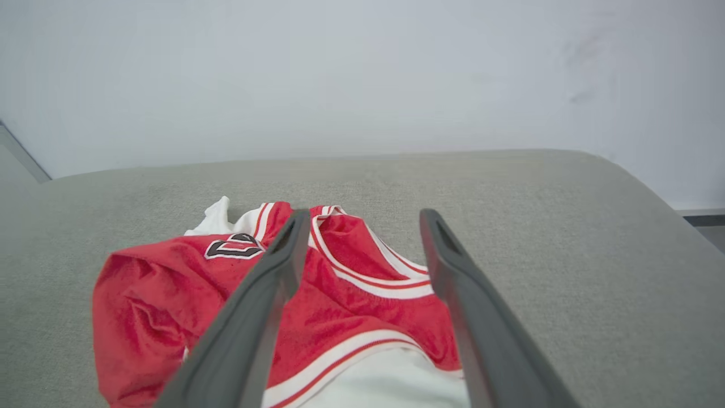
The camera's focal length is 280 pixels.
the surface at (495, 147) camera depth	60.4 cm
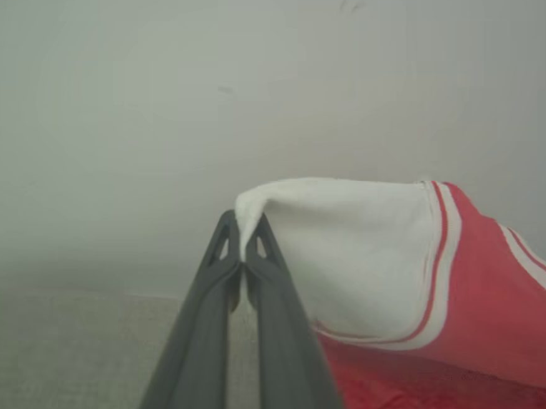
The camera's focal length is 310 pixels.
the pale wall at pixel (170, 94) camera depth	31.1 cm
